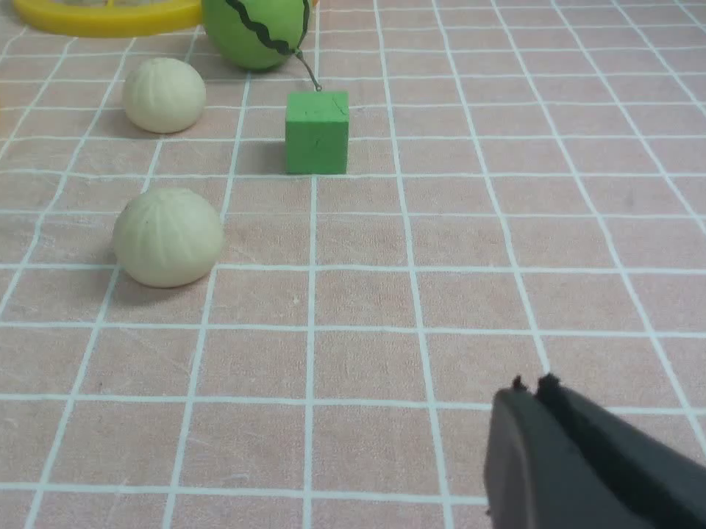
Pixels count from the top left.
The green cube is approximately 0.04 m in width.
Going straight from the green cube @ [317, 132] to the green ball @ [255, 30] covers 0.12 m.
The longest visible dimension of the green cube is 0.05 m.
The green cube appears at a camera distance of 0.38 m.
